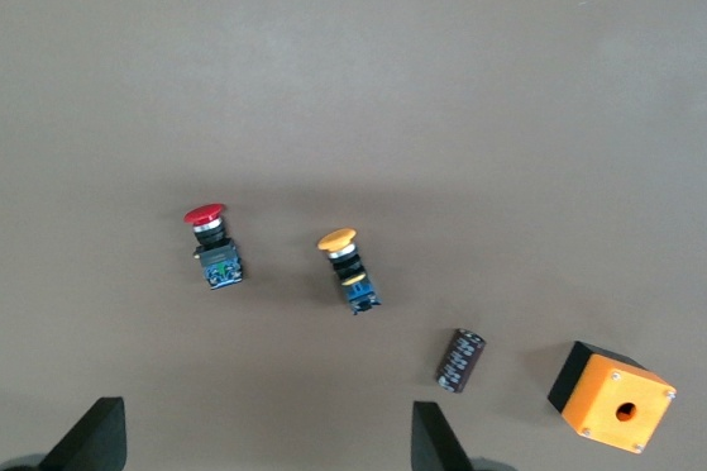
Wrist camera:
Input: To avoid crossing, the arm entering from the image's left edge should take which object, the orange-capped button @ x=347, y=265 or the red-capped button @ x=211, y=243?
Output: the red-capped button
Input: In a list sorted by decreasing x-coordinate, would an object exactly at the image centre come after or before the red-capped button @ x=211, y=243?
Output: before
